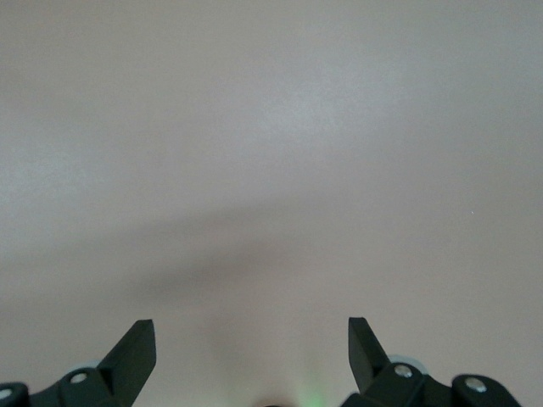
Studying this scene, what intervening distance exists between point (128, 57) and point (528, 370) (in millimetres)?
1016

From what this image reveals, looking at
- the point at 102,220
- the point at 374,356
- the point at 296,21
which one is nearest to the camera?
the point at 374,356

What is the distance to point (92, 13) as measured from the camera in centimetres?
58.9

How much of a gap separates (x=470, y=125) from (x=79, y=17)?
2.457 feet

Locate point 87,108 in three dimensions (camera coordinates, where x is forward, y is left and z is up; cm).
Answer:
(61.2, 34.9, 18.0)

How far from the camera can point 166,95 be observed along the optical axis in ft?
2.000

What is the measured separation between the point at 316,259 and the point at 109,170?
441 mm

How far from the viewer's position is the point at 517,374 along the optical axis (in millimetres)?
686

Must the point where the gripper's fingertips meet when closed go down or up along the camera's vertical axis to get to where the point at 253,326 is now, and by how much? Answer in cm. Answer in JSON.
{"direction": "down", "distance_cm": 19.3}

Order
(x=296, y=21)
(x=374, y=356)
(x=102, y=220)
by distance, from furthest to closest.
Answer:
(x=102, y=220), (x=296, y=21), (x=374, y=356)

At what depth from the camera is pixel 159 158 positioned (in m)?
0.629

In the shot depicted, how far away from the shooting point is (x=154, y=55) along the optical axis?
0.599m

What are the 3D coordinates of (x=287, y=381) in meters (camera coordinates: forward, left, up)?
(0.694, -0.029, -0.377)

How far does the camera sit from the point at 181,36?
594 millimetres

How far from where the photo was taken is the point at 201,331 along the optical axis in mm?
678

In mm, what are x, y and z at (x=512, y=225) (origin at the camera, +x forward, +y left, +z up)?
(641, -470, -40)

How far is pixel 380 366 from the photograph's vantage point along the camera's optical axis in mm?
119

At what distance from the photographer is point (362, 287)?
664 millimetres

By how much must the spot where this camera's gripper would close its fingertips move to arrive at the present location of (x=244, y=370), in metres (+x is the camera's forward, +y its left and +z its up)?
(0.526, 0.050, -0.290)

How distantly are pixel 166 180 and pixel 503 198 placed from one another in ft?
2.152

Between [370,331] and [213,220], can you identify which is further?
[213,220]

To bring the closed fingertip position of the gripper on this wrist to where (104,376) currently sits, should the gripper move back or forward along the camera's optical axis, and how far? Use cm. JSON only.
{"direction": "back", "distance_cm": 5.2}

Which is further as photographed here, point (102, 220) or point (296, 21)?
point (102, 220)

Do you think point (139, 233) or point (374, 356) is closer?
point (374, 356)

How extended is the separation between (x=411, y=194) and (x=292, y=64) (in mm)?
336

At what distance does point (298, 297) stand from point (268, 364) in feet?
0.527

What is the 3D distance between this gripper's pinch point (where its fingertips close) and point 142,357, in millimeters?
52
